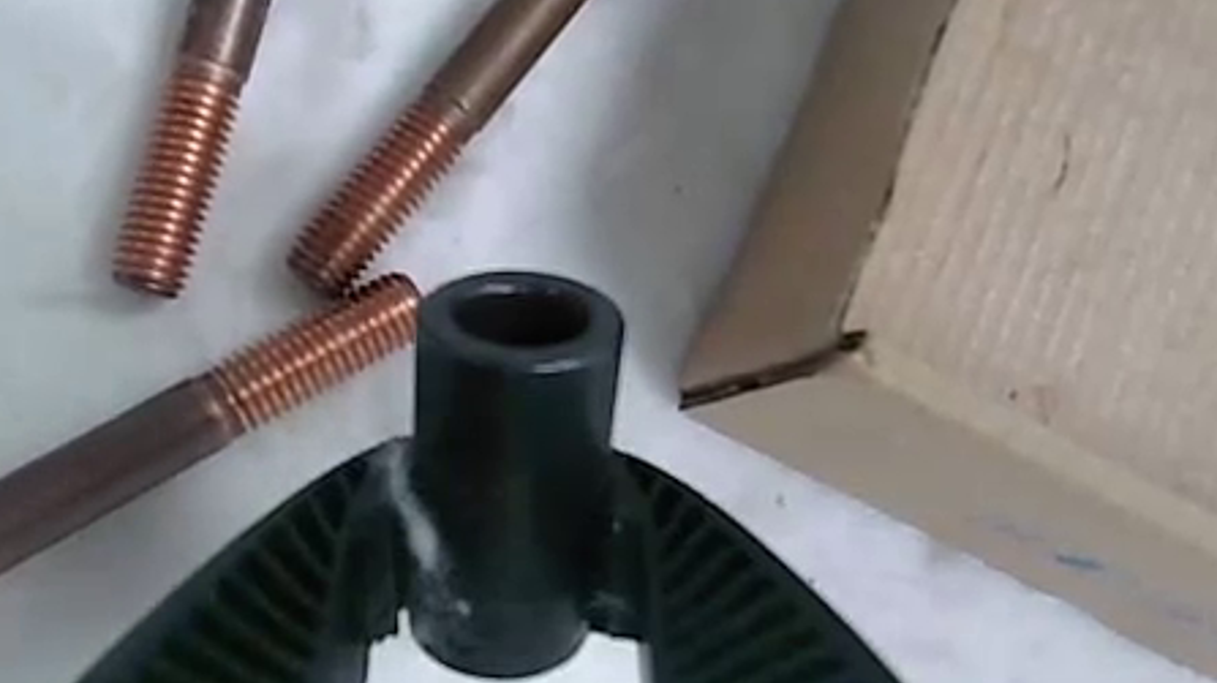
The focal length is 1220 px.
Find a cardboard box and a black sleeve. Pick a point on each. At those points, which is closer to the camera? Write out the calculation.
Cardboard box: pixel (1147, 140), depth ~ 21.6 cm
Black sleeve: pixel (513, 469), depth ~ 11.9 cm
Depths: 11.9 < 21.6
Closer: black sleeve
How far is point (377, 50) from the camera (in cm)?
18.7
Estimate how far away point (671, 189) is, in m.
0.20
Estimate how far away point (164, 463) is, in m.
0.17
